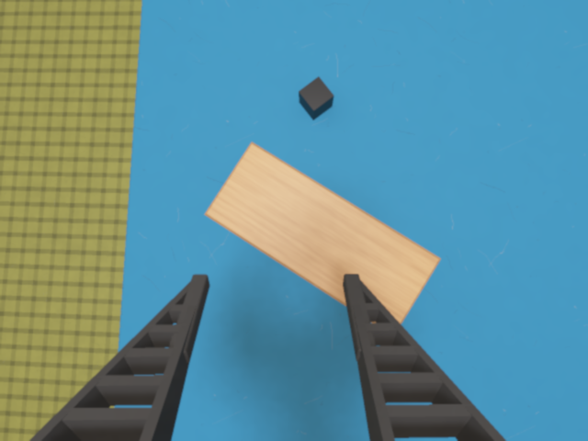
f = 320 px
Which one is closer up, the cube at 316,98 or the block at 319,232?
The block.
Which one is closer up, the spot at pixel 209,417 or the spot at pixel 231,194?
The spot at pixel 231,194.
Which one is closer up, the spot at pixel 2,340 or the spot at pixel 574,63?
The spot at pixel 574,63.
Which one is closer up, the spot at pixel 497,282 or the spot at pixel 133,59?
The spot at pixel 497,282.
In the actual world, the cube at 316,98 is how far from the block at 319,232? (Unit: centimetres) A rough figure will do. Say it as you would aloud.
Twelve centimetres.
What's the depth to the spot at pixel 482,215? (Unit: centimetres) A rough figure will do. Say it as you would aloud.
Twenty-six centimetres.
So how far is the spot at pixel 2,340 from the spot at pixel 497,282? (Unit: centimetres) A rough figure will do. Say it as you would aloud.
One hundred twenty-one centimetres.
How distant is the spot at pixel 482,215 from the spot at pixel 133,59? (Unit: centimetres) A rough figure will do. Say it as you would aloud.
One hundred four centimetres.
